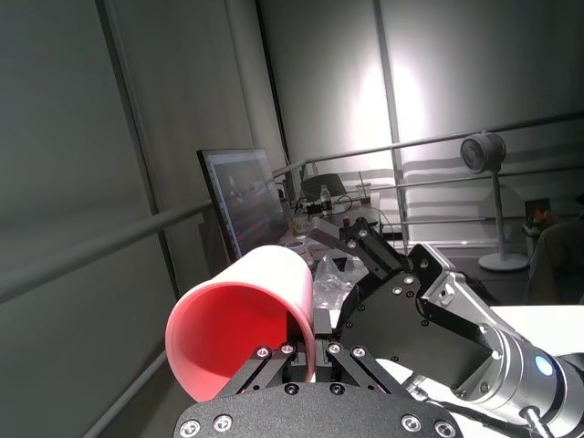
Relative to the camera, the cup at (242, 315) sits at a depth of 0.222 metres.
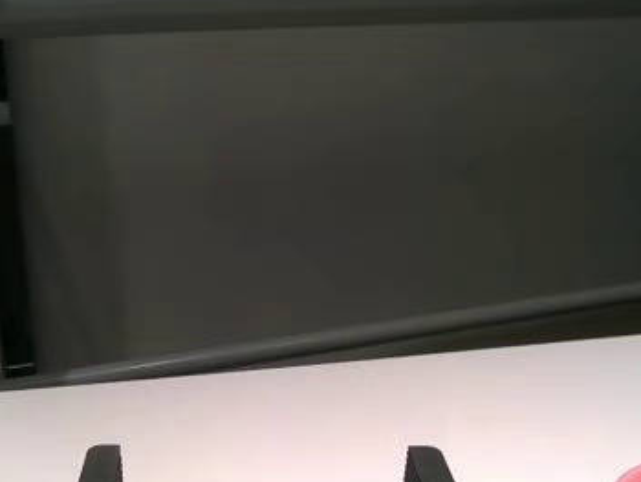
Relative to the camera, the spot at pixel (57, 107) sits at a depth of 0.784 metres.
